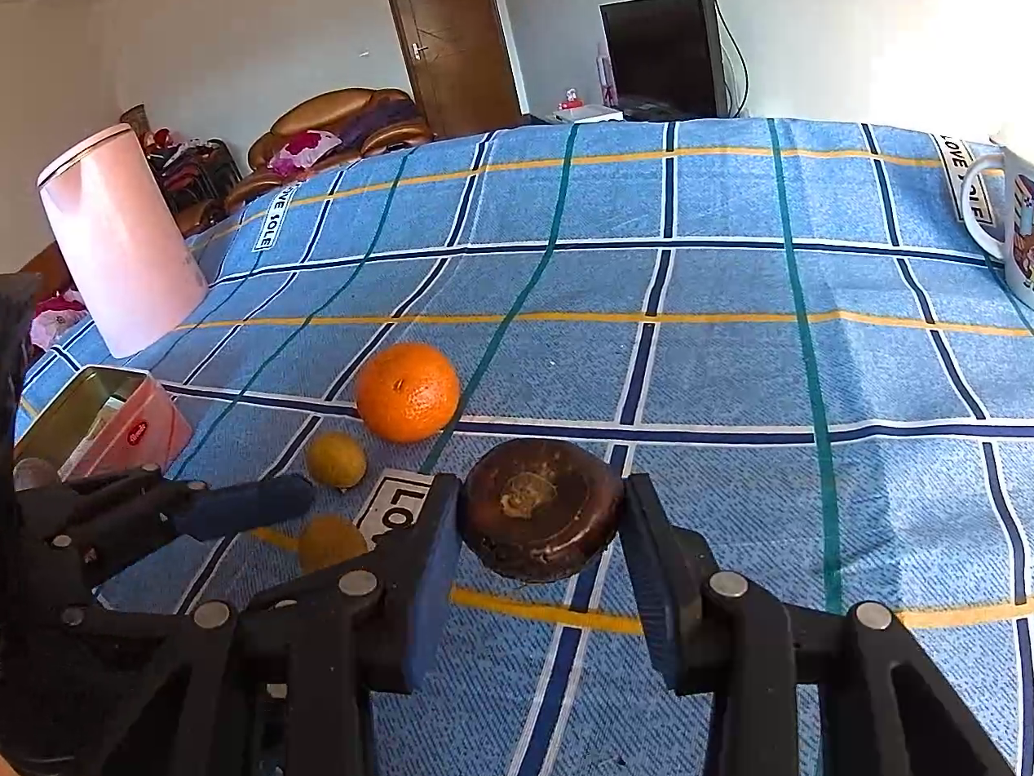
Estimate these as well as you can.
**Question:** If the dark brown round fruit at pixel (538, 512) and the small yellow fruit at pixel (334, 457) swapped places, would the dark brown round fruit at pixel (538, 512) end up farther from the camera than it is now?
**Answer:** yes

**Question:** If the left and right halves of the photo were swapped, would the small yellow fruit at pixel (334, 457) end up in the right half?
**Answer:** yes

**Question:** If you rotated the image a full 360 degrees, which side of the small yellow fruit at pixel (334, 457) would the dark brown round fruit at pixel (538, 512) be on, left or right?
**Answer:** right

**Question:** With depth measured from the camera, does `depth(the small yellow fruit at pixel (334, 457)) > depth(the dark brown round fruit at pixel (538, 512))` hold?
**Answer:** yes

